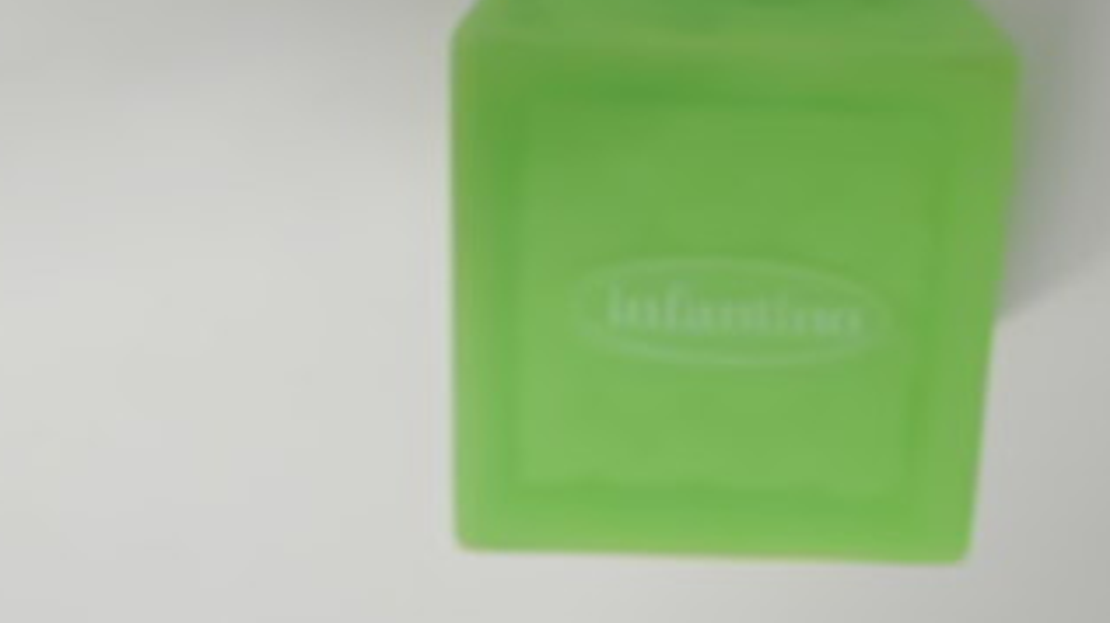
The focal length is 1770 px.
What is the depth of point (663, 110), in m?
0.171
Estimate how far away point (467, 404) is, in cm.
18.0
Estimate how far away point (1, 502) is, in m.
0.240
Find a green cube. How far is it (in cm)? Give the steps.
Location: (733, 162)
Edge pixels: (458, 245), (1000, 261)
Apparent size = √((1000 - 458)² + (261 - 245)²) = 542 px
Actual size ≈ 5.4 cm
Distance = focal length × actual size / apparent size = 1770 × 5.4 / 542 = 17.6 cm
